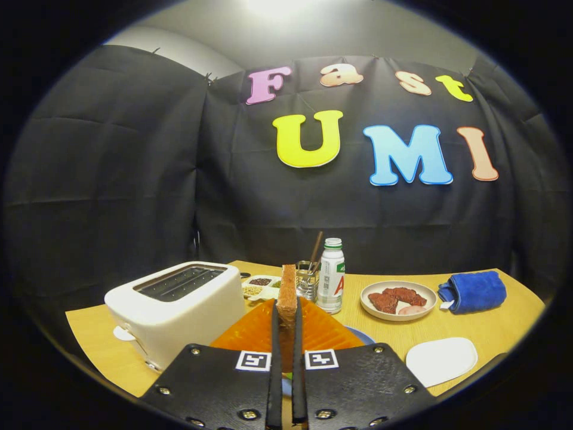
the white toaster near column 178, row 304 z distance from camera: 17.2 centimetres
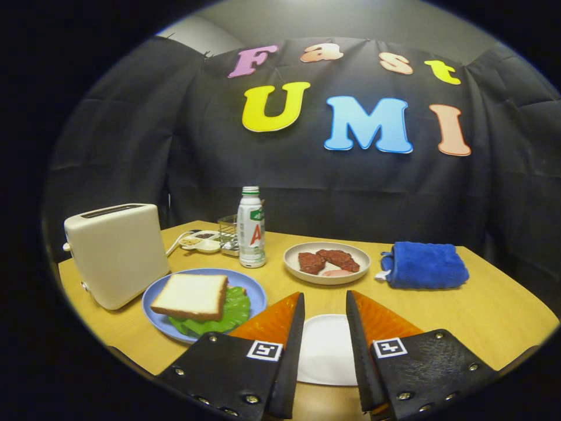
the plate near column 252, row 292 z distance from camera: 29.3 centimetres
